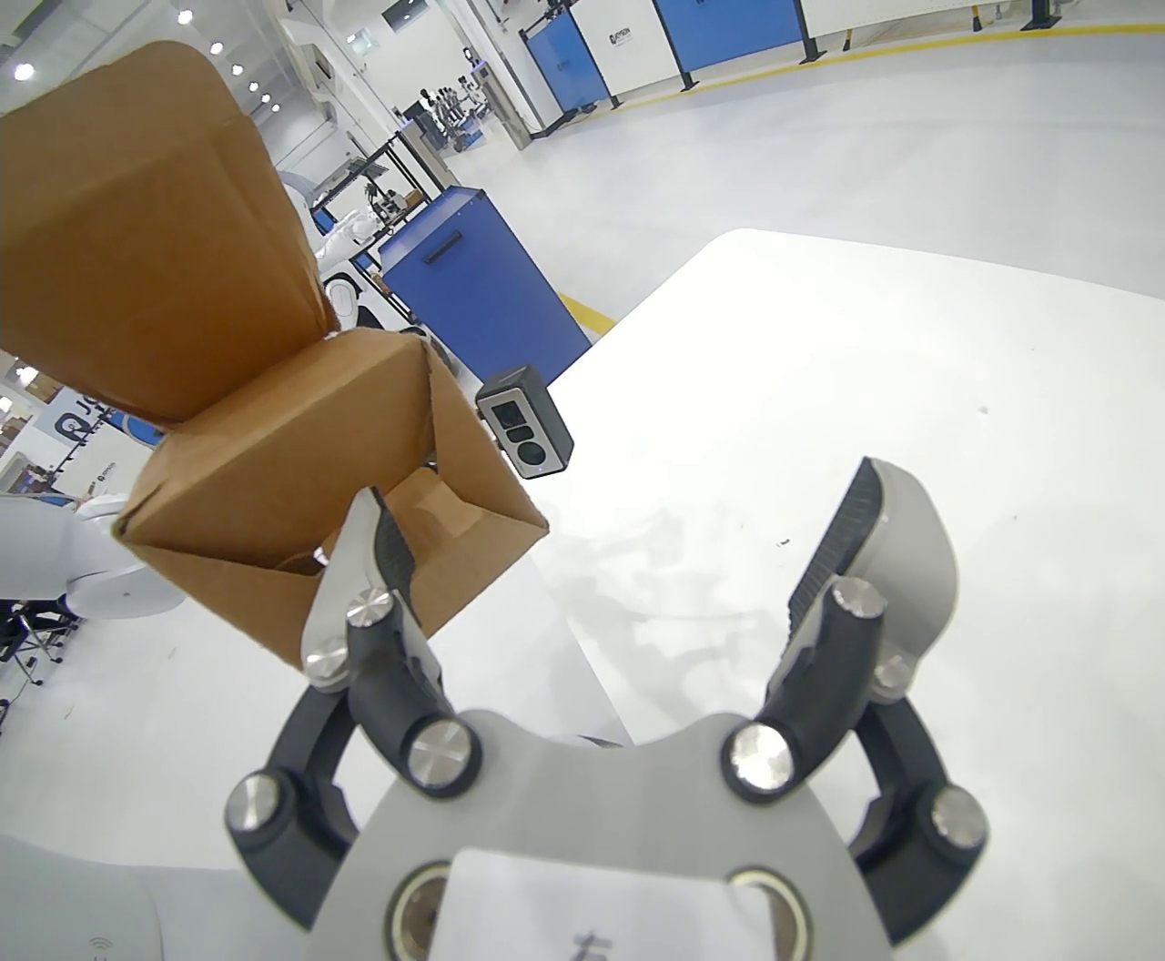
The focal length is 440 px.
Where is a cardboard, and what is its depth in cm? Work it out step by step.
Pixel: (237, 499)
Opposite edges: (198, 599), (478, 419)
Size in the image = sqrt((478 - 198)**2 + (599 - 419)**2) = 333 px
True size ~ 8.6 cm
Depth = focal length * true size / size in the image = 440 * 8.6 / 333 = 11.4 cm
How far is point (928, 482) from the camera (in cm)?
36.5
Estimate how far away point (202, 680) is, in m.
2.130
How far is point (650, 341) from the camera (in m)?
0.663
